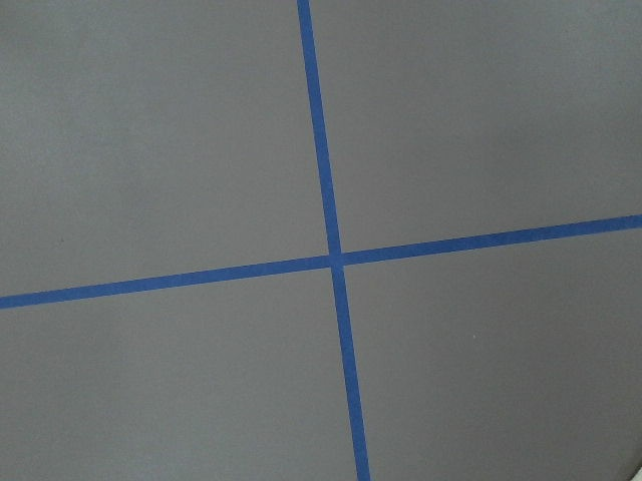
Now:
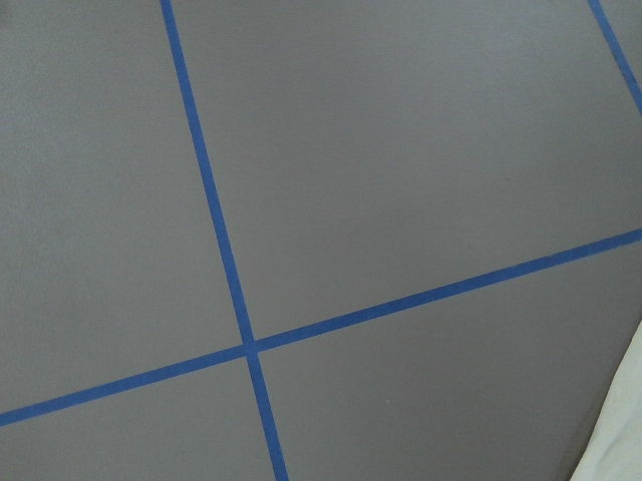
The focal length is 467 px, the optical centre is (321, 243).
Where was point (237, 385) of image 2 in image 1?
[318, 295]
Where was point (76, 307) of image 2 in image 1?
[163, 191]
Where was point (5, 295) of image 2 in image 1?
[93, 169]
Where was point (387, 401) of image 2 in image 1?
[474, 336]
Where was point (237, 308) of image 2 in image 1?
[327, 216]
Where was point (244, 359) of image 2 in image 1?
[328, 270]
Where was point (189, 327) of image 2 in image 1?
[275, 229]
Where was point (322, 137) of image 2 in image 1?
[446, 39]
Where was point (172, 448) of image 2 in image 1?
[246, 346]
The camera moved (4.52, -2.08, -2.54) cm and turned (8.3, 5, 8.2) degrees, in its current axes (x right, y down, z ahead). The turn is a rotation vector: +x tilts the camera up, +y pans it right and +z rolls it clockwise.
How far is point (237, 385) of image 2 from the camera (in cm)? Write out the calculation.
Same point in image 1: (318, 295)
Lens distortion: small
Without the rotation = (318, 295) rotated by (-8.3, -5, -8.2) degrees = (289, 368)
Shift in x = 289 - 237 = 52 px
Pixels from centre = 289 - 321 = -32 px
Depth = (focal length · move right - pixels from centre · move ahead) / shift = (467 · 4.52 - (-32) · (-2.54)) / 52 = (2110.84 - 81.28) / 52 = 2029.56 / 52 = 39.0 cm
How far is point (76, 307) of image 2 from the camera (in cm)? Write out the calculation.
Same point in image 1: (163, 191)
Lens distortion: small
Without the rotation = (163, 191) rotated by (-8.3, -5, -8.2) degrees = (115, 285)
Shift in x = 115 - 76 = 39 px
Pixels from centre = 115 - 321 = -206 px
Depth = (focal length · move right - pixels from centre · move ahead) / shift = (467 · 4.52 - (-206) · (-2.54)) / 39 = (2110.84 - 523.24) / 39 = 1587.6 / 39 = 40.7 cm
